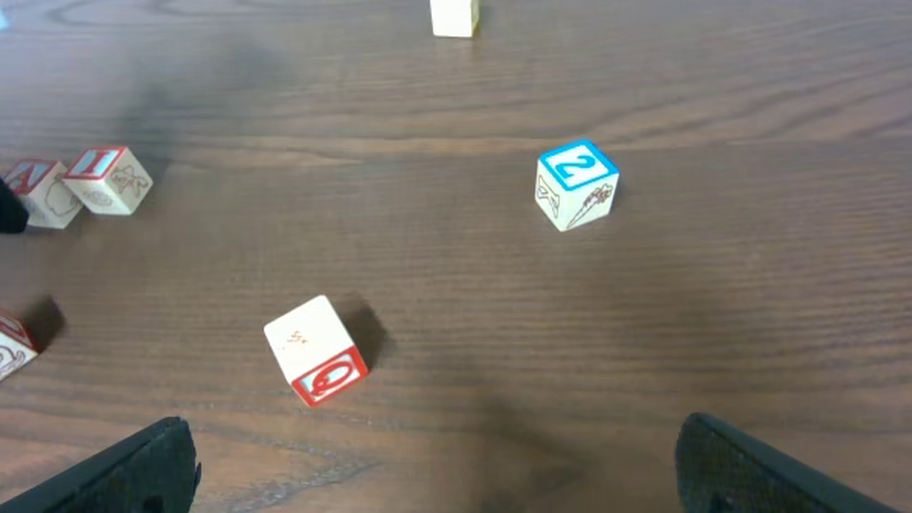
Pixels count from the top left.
Along the gripper's forward direction, how far do the fingertips have left to the block at pixel (313, 345)? Use a full sentence. Counting only the direction the gripper points, the block at pixel (313, 345) is ahead of the jaw tips by 102 millimetres.
What's the remaining forward stroke to the white cube at pixel (577, 177)? Use a full sentence. To be level with the white cube at pixel (577, 177), the gripper must still advance 164 millimetres.
Need the vertical delta between the gripper's pointing axis and the white cube at pixel (577, 177) in tool coordinates. Use a full sentence. The vertical component of the white cube at pixel (577, 177)'s offset from the gripper axis, in the wrist image, is 14 millimetres up.
Which way is the white cube at pixel (577, 177) from the gripper, left or right? Use a full sentence. Aligning the TCP with the white cube at pixel (577, 177) requires a shift to the right.
